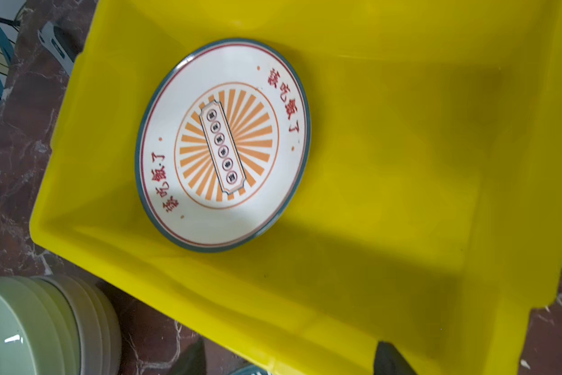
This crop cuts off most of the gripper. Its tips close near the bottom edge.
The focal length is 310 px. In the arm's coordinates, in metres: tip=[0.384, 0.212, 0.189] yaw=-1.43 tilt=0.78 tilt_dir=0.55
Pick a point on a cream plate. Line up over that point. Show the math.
Cream plate: pixel (224, 133)
Where the gripper would land: (360, 297)
Gap right in the image ≈ -0.128 m
Gap up in the image ≈ 0.147 m
Image right, in the arm's axes = (cos(yaw), sin(yaw)) = (cos(-1.43), sin(-1.43)) = (0.140, -0.990)
Image up, in the arm's axes = (-sin(yaw), cos(yaw)) = (0.990, 0.140)
Move = gap right * image right + gap up * image up = -0.128 * (0.140, -0.990) + 0.147 * (0.990, 0.140) = (0.128, 0.147) m
Target = tip + move = (0.384, 0.212) + (0.128, 0.147) = (0.512, 0.359) m
Distance to move = sqrt(0.128^2 + 0.147^2) = 0.195 m
Already lined up (within 0.02 m)? 0.195 >= 0.02, so no
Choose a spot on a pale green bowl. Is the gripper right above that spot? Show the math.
Pale green bowl: pixel (2, 366)
Where the gripper would land: (360, 297)
Gap right in the image ≈ -0.349 m
Gap up in the image ≈ -0.069 m
Image right, in the arm's axes = (cos(yaw), sin(yaw)) = (cos(-1.43), sin(-1.43)) = (0.140, -0.990)
Image up, in the arm's axes = (-sin(yaw), cos(yaw)) = (0.990, 0.140)
Move = gap right * image right + gap up * image up = -0.349 * (0.140, -0.990) + (-0.069) * (0.990, 0.140) = (-0.117, 0.336) m
Target = tip + move = (0.384, 0.212) + (-0.117, 0.336) = (0.267, 0.548) m
Distance to move = sqrt((-0.117)^2 + 0.336^2) = 0.356 m
Lined up (within 0.02 m)? 0.356 >= 0.02, so no
